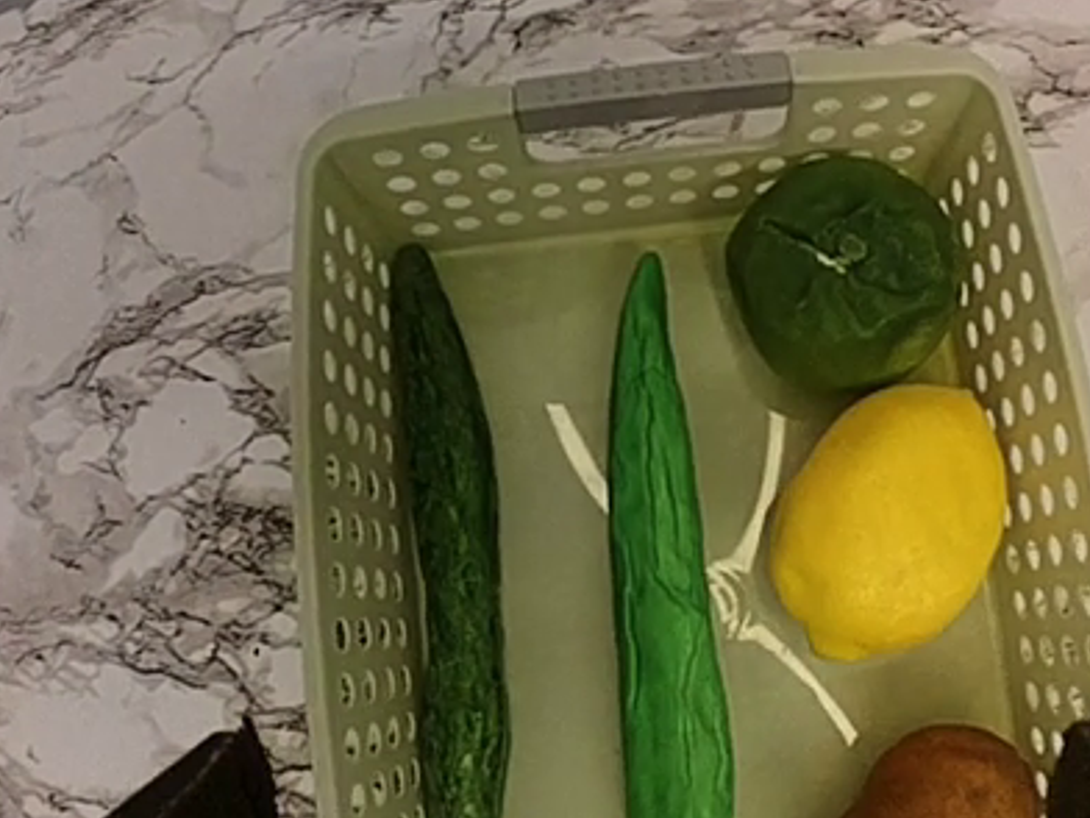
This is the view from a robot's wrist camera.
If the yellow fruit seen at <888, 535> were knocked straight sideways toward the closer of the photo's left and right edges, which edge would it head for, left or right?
Right.
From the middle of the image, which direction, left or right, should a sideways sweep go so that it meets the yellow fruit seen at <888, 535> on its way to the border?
Right.
